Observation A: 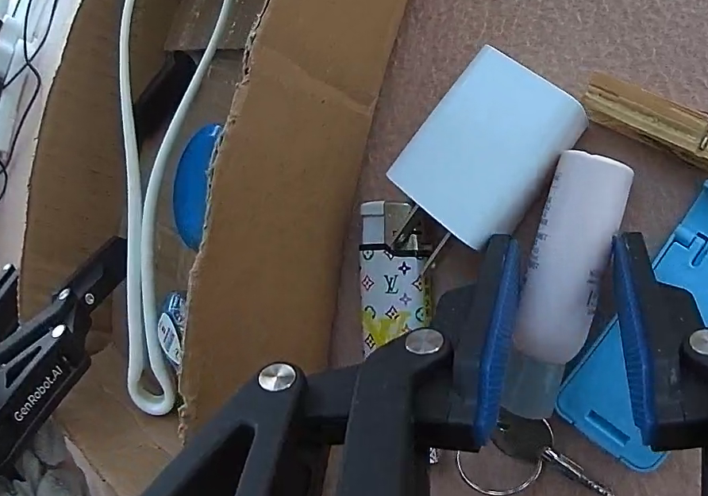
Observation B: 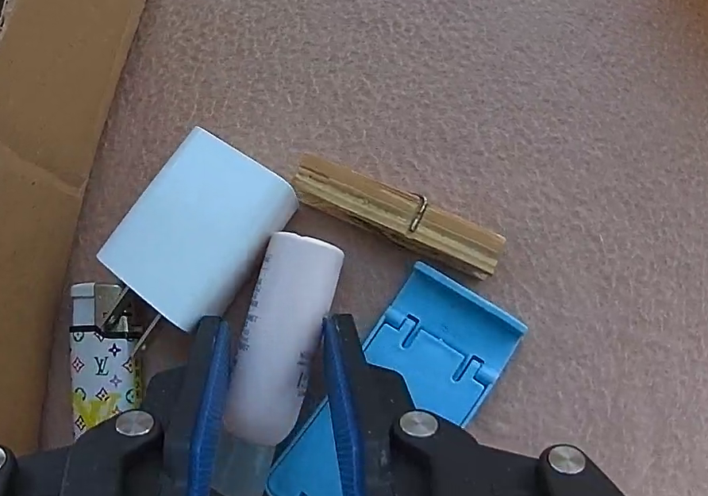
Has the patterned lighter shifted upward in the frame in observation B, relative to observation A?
no
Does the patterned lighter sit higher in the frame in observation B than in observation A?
no
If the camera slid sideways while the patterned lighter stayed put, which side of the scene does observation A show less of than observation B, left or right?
right
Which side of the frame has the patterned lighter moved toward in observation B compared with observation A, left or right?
left
